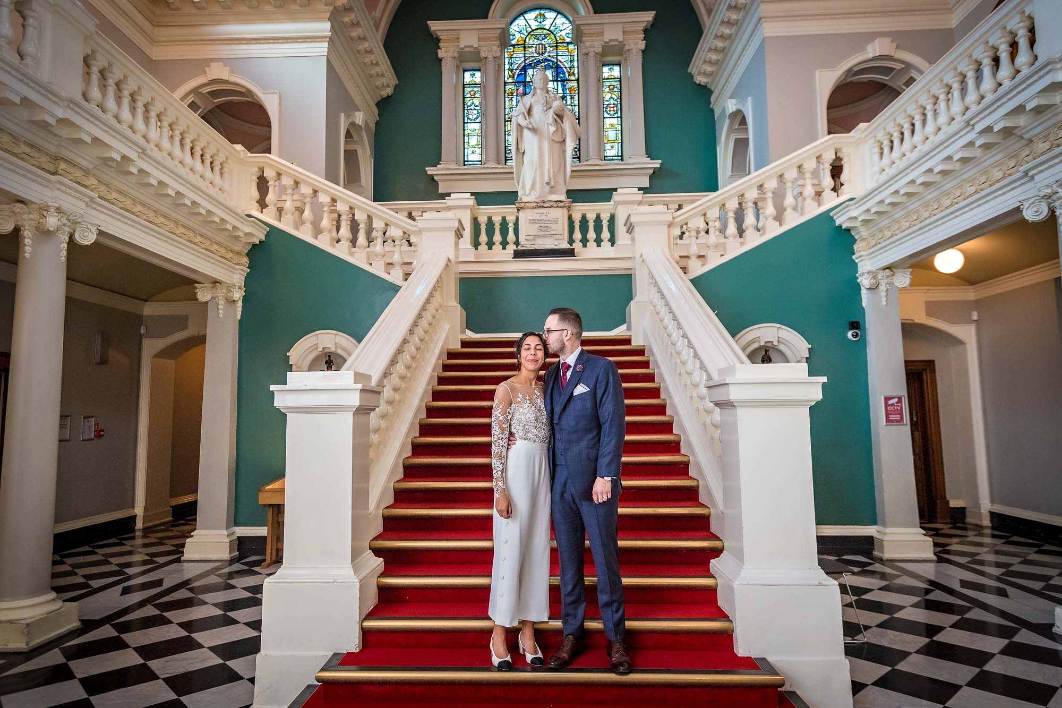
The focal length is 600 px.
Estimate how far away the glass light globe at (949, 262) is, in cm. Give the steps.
Edges: (933, 261), (964, 261)
Physical size ≈ 34.7 cm
Size in the image = 964 − 933 = 31 px
Distance = focal length × physical size / size in the image = 600 × 34.7 / 31 = 671.6 cm
